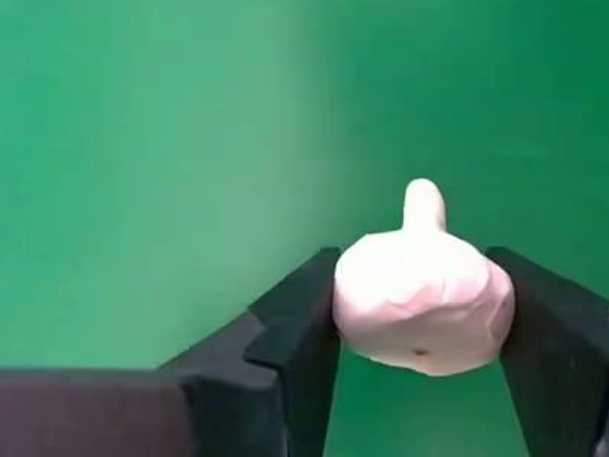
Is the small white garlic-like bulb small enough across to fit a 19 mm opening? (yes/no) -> No
